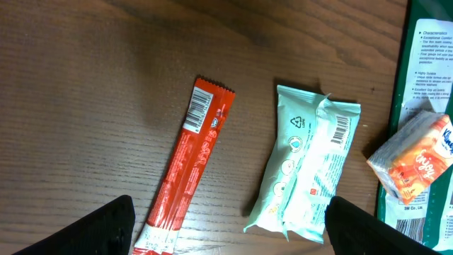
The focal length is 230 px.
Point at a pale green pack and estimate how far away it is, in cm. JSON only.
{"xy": [318, 121], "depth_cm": 18.4}
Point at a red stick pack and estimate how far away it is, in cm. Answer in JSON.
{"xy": [211, 101], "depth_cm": 18.0}
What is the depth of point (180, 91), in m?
0.18
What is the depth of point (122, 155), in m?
0.18
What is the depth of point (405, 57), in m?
0.21
